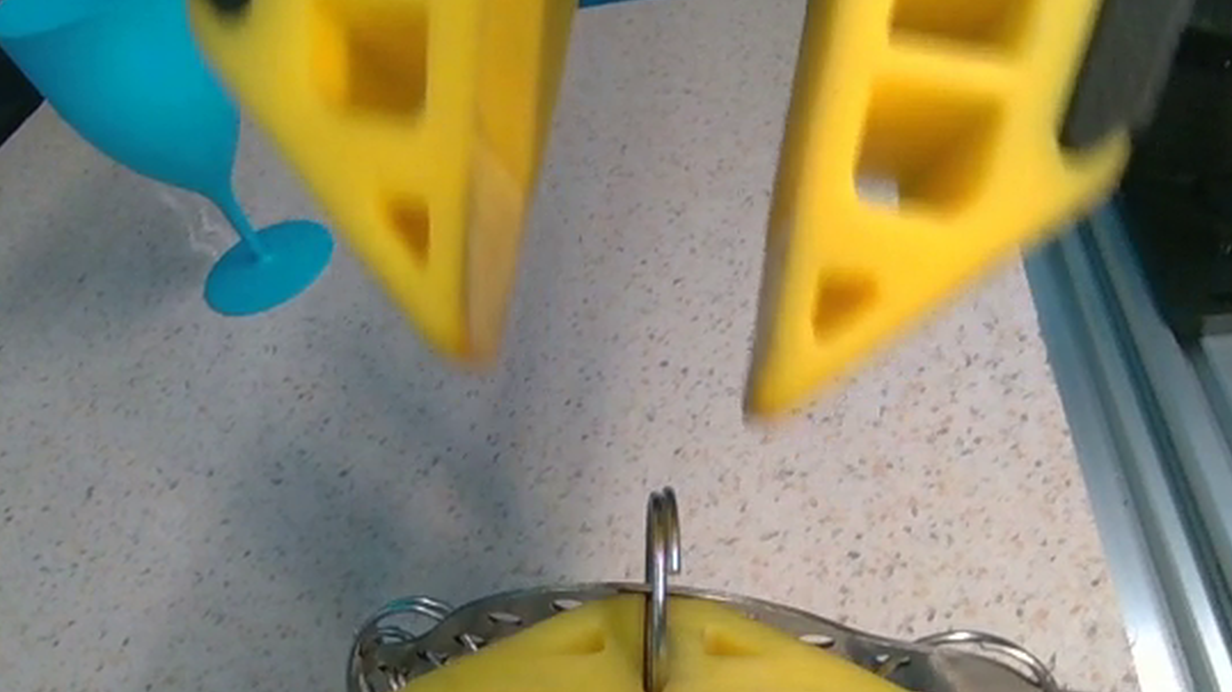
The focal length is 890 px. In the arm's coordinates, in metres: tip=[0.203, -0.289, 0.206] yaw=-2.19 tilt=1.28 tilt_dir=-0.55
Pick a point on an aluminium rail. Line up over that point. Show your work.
Aluminium rail: at (1194, 466)
Where the gripper would land: below the image
Error right in the image: about 0.141 m
Error up in the image: about 0.141 m
Image right, in the arm's axes = (cos(yaw), sin(yaw)) = (cos(-2.19), sin(-2.19)) = (-0.580, -0.814)
Image up, in the arm's axes = (-sin(yaw), cos(yaw)) = (0.814, -0.580)
Move = error right * image right + error up * image up = 0.141 * (-0.580, -0.814) + 0.141 * (0.814, -0.580) = (0.033, -0.197) m
Goal = tip + move = (0.203, -0.289) + (0.033, -0.197) = (0.236, -0.486) m
Length of the move = sqrt(0.033^2 + (-0.197)^2) = 0.200 m
Already lined up (within 0.02 m)? 0.200 >= 0.02, so no
